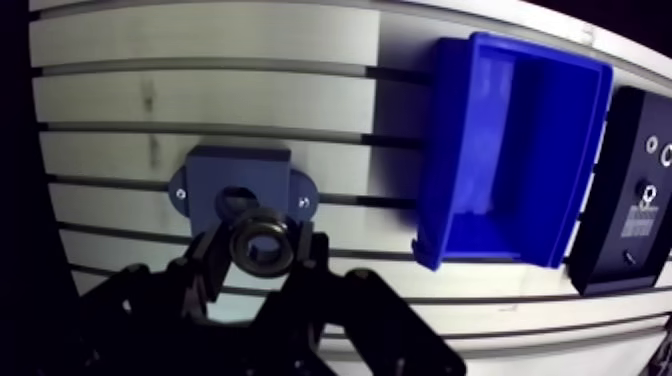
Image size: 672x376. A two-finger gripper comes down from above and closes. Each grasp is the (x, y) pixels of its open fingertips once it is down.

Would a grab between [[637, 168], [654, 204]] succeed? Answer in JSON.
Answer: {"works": true}

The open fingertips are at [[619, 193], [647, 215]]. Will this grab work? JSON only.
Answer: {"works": false, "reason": "misses"}

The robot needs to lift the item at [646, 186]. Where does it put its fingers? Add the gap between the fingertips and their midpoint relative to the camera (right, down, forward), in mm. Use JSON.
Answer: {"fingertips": [[634, 208], [652, 172]], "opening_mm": 42, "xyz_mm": [312, -8, 290]}

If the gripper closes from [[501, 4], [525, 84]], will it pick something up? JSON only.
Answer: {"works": true}

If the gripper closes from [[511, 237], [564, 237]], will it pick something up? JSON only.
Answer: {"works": false, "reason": "off_balance"}

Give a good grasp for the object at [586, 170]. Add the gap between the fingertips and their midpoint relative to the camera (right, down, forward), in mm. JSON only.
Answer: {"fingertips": [[516, 17], [519, 74]], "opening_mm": 37, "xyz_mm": [118, -96, 208]}

